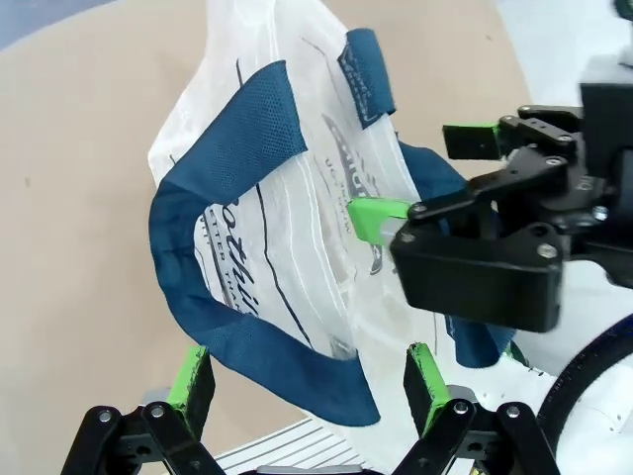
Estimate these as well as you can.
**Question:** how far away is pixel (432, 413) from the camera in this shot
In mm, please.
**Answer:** 99 mm

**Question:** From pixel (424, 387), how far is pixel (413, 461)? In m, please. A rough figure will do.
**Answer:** 0.04 m

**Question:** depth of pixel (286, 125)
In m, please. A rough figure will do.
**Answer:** 0.12 m

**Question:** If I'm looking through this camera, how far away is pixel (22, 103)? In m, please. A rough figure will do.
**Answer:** 0.29 m

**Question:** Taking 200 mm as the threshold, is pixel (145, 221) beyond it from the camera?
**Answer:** yes

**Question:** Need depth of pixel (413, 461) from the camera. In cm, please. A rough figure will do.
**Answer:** 7 cm

